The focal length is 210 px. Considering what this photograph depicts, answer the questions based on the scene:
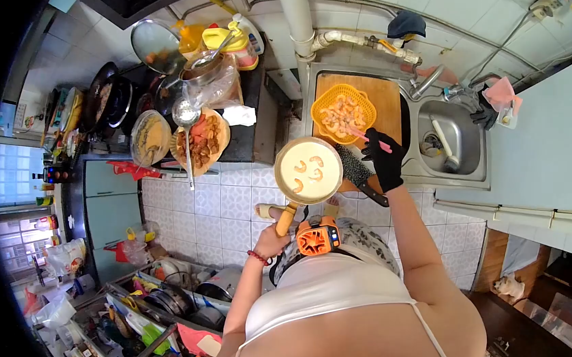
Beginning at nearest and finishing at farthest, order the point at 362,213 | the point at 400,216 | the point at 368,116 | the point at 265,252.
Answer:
the point at 400,216
the point at 265,252
the point at 368,116
the point at 362,213

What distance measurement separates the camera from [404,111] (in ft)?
2.022

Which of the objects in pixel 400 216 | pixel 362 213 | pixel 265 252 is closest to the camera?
pixel 400 216

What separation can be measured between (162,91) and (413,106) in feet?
3.327

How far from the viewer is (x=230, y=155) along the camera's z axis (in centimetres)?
71.5

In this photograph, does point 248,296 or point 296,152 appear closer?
point 248,296

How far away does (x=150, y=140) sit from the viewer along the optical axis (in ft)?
2.477

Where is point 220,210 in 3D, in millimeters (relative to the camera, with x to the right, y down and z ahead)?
(-497, 239, 1505)

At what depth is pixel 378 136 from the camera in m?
0.408

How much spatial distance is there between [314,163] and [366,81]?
1.112 feet

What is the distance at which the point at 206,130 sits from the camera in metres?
0.699

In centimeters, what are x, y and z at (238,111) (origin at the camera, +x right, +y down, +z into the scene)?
(-16.9, -22.9, 68.6)

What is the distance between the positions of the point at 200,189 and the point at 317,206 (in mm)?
902

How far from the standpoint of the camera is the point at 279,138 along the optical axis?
4.235ft

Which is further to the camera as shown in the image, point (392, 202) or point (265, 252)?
point (265, 252)

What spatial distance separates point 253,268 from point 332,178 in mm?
326

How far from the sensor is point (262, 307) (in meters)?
0.283

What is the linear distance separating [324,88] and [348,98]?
0.093 metres

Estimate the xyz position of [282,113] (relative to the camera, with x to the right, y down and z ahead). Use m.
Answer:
(-0.026, -0.420, 1.313)

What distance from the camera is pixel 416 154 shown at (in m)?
0.612

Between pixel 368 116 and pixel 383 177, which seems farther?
pixel 368 116

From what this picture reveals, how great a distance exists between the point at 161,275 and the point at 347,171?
5.187 feet

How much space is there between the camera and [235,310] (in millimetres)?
392
